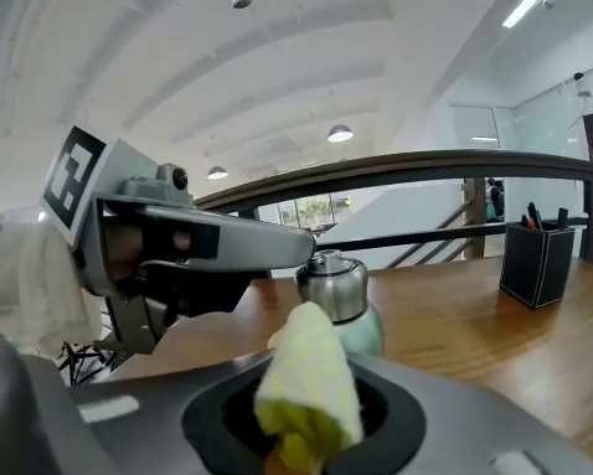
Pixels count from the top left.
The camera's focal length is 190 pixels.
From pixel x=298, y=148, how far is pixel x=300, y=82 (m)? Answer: approx 3.23m
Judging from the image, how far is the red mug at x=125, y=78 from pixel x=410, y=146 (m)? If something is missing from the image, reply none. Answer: none
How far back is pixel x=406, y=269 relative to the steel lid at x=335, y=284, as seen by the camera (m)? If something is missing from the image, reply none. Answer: by 0.30m
